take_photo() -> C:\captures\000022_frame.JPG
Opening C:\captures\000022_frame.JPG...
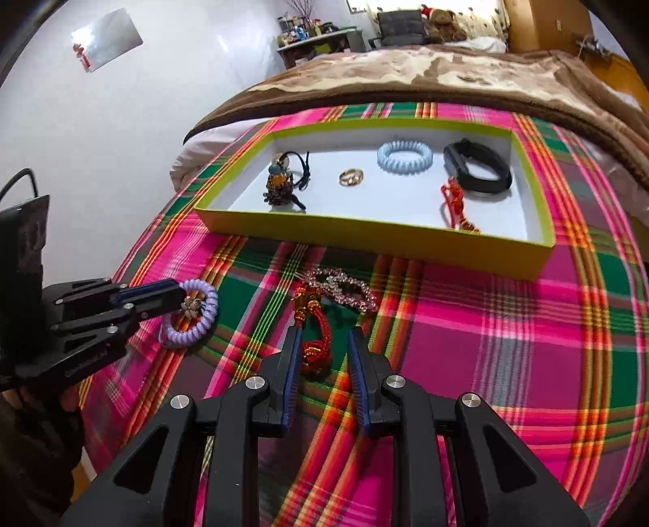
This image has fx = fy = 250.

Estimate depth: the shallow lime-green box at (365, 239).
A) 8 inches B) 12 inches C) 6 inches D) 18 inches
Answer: C)
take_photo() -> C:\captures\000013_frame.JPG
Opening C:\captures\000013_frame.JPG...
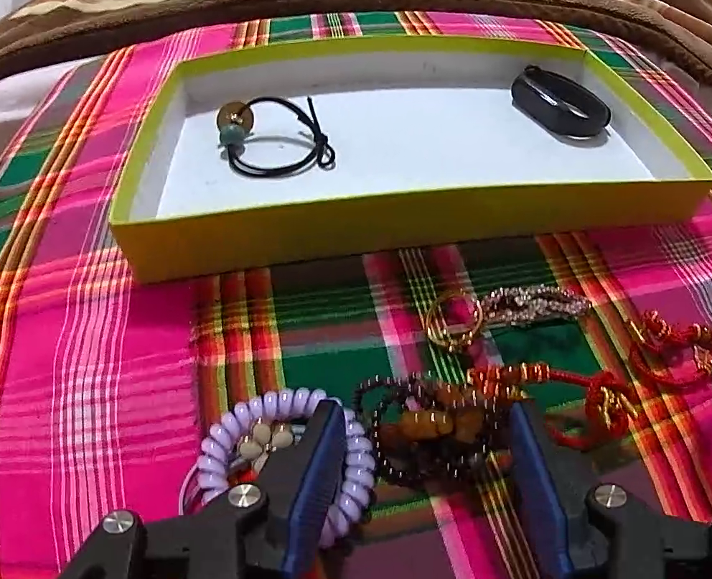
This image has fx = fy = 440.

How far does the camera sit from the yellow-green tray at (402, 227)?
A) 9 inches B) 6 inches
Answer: B)
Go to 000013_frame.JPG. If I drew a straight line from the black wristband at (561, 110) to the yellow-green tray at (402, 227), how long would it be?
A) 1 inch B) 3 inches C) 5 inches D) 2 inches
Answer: C)
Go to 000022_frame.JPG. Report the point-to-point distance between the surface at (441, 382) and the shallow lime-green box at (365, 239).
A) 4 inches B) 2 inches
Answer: A)
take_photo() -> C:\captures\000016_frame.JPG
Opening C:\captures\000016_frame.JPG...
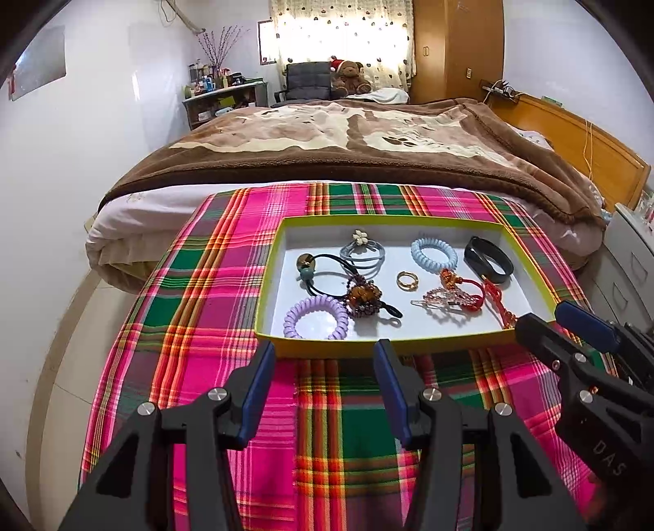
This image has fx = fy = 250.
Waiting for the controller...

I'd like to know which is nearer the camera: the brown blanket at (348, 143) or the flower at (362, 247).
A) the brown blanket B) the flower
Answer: B)
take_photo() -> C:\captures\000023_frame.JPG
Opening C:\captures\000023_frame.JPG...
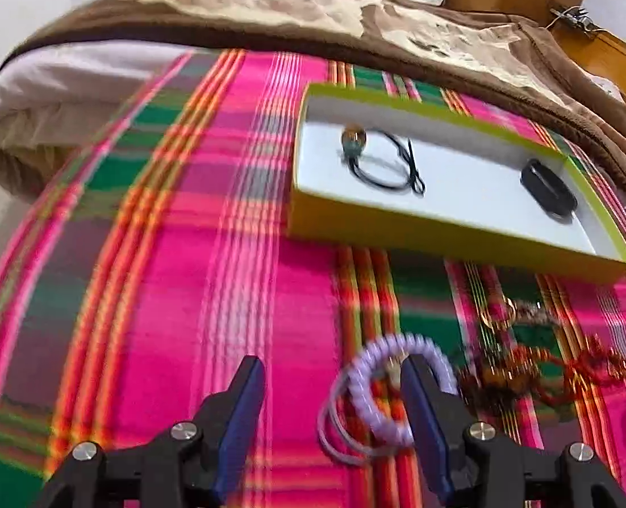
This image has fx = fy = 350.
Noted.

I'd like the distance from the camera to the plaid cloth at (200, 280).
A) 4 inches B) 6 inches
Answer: B)
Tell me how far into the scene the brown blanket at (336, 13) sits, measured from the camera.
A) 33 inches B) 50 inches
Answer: A)
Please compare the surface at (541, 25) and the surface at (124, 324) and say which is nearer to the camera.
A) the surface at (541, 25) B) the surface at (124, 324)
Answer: B)
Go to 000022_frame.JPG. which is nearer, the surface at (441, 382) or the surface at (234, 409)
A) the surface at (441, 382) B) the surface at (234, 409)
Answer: B)
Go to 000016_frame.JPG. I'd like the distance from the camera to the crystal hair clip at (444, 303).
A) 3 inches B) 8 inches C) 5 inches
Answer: B)
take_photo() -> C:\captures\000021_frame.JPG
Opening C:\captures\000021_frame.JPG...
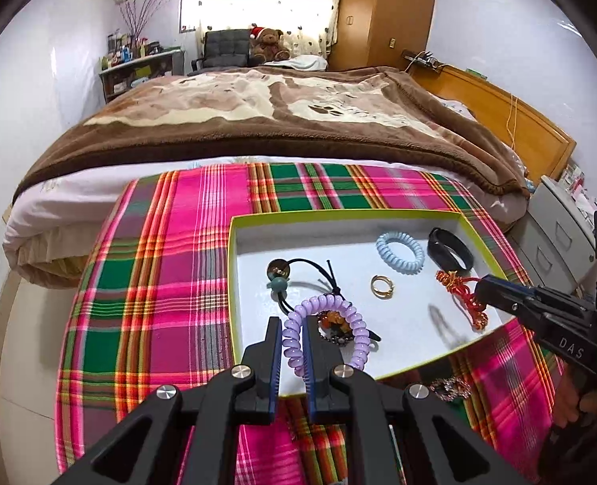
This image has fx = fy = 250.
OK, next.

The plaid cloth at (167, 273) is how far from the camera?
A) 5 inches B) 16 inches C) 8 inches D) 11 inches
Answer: C)
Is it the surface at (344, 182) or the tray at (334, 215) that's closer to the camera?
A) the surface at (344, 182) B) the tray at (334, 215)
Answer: B)
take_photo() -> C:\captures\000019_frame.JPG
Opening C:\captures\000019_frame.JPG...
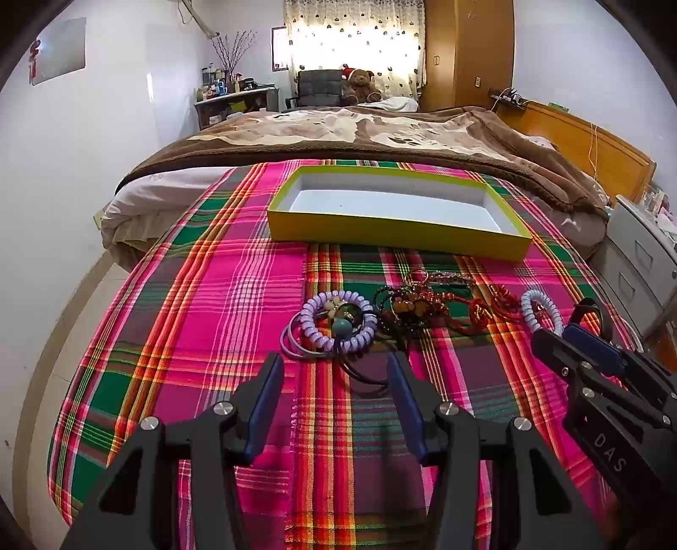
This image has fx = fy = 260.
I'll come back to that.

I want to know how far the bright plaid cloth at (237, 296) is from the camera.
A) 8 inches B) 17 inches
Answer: A)
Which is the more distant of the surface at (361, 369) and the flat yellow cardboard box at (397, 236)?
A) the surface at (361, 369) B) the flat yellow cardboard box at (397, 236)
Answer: B)
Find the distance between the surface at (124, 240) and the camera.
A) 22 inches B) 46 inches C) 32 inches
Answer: A)
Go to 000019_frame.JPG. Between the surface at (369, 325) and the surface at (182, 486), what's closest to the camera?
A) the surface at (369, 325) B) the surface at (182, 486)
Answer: B)
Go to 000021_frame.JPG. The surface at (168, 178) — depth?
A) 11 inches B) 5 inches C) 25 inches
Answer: A)
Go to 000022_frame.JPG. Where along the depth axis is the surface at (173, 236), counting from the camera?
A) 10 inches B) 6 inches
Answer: A)
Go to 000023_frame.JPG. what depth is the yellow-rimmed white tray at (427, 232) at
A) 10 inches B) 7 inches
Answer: B)
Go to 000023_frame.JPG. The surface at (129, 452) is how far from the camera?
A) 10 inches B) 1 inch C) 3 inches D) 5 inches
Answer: C)
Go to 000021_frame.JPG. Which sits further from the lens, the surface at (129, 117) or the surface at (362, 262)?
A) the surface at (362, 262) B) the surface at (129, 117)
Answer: B)
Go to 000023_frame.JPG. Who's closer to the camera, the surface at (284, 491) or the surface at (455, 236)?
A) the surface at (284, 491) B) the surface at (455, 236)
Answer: A)
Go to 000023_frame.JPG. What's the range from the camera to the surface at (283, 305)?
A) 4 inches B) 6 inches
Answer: B)
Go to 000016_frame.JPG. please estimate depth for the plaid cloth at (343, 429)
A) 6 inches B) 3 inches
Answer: A)
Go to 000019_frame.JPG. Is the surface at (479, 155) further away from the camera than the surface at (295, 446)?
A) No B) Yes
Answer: B)
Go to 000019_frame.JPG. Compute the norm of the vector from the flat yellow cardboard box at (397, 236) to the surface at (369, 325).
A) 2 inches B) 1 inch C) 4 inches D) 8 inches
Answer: C)
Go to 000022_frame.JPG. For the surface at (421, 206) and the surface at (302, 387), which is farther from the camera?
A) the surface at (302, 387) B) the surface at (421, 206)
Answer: B)
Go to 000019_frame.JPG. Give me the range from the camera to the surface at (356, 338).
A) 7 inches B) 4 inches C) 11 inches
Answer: A)
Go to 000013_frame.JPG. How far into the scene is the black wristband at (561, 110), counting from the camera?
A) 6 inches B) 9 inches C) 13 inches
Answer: B)
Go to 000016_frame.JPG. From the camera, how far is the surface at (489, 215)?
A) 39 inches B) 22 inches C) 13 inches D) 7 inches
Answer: C)
